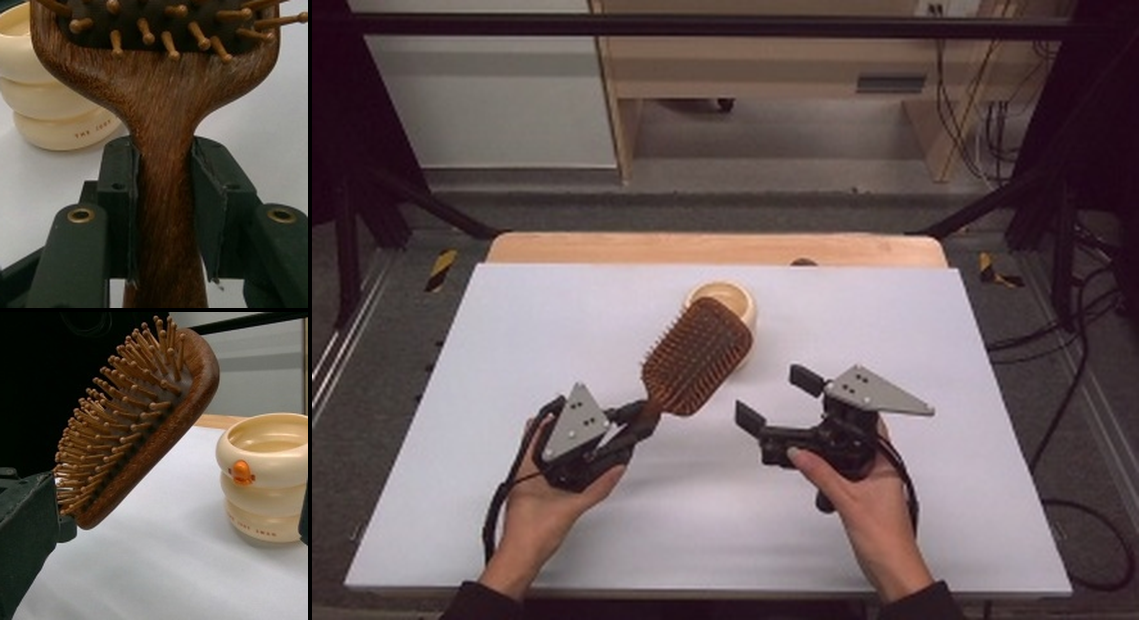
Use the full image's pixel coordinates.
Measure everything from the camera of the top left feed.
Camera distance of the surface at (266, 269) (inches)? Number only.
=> 2.5
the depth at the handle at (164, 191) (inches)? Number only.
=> 3.5
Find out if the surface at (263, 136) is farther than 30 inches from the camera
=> Nope
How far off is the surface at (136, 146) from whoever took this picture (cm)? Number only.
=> 9.1
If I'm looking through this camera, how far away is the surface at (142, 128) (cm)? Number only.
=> 8.9
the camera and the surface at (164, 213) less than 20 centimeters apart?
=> Yep
